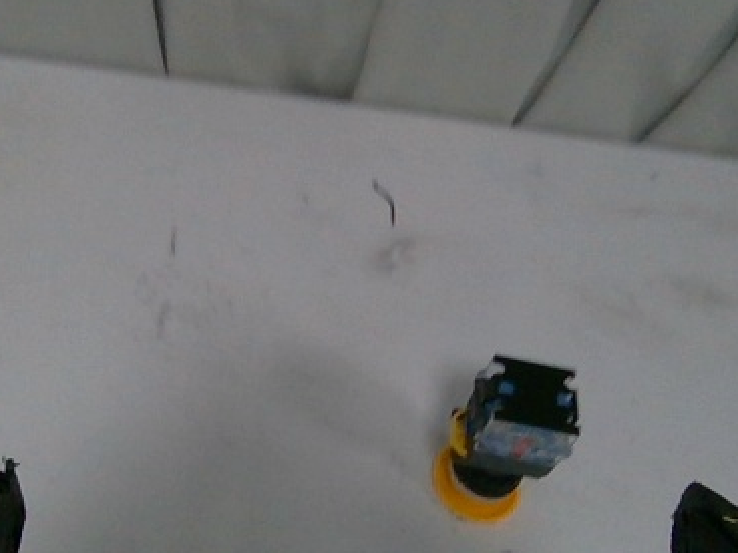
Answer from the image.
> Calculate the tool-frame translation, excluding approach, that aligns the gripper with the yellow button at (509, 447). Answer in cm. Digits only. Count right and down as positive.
[8.2, 12.3]
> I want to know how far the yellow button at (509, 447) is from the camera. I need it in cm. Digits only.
29.5
